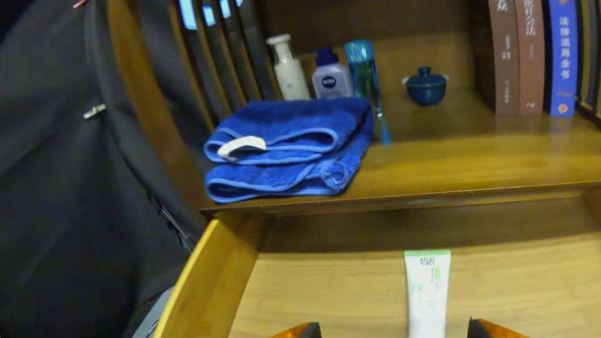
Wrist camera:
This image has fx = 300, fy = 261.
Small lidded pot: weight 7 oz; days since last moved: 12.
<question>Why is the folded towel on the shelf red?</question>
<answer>It isn't red; it's blue.</answer>
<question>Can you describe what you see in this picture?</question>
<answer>A wooden shelf holds a folded towel, some bottles, a small lidded pot and a few books, with a white and green tube in the compartment below and dark fabric hanging on the left.</answer>
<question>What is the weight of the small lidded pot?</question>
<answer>7 oz</answer>
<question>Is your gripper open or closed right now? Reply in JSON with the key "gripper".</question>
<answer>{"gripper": "open"}</answer>
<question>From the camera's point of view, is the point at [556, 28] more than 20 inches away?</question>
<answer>no</answer>
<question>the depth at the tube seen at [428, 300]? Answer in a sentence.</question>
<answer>The depth is 10.1 inches.</answer>
